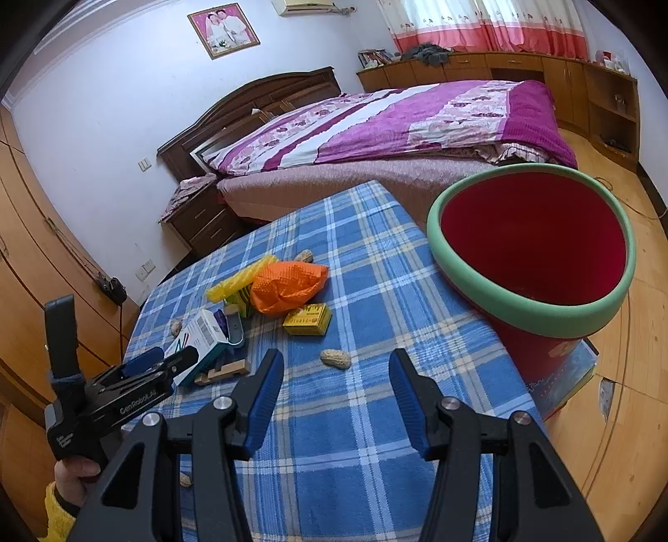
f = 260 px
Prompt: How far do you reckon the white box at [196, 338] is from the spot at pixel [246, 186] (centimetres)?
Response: 126.5 cm

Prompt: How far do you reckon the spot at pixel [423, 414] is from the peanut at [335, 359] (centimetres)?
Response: 14.0 cm

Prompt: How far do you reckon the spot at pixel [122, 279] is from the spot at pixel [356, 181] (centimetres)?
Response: 187.5 cm

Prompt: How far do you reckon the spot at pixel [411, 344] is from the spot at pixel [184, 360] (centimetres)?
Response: 19.9 cm

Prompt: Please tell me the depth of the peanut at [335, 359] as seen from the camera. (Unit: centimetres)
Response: 20.8 cm

